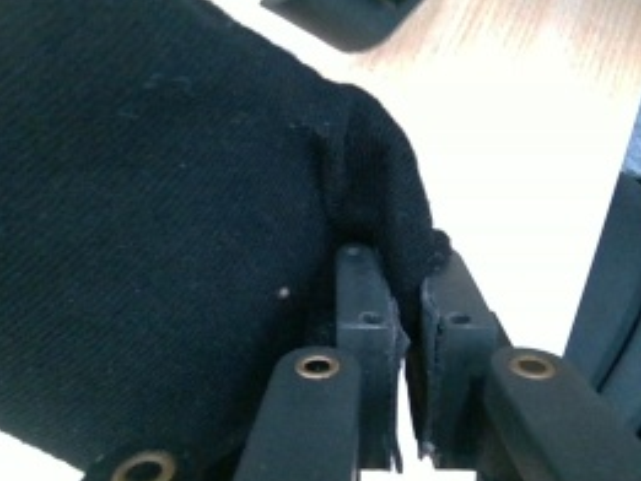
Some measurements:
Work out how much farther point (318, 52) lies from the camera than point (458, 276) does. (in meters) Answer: 0.048
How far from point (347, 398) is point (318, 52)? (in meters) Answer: 0.099
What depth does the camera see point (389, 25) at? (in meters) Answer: 0.096
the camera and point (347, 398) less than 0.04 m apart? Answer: No.
